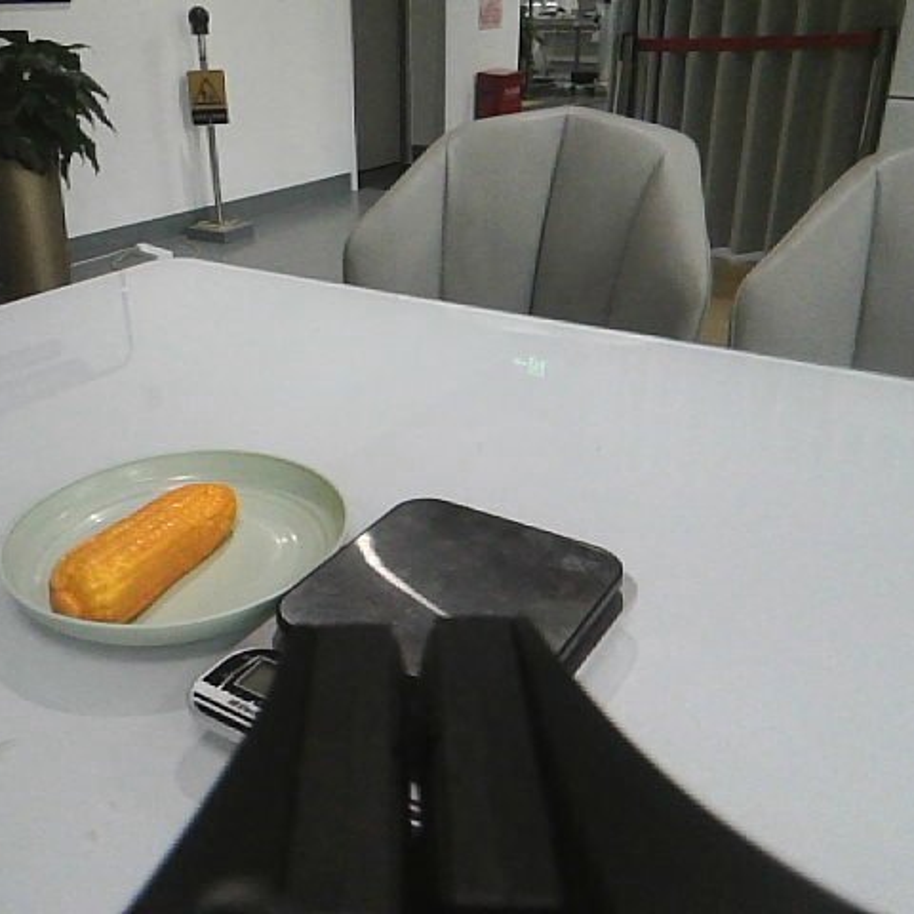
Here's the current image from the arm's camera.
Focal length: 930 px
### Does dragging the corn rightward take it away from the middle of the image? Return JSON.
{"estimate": "no"}

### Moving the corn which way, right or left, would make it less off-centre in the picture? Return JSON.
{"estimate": "right"}

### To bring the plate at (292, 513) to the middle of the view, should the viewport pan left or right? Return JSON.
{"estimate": "left"}

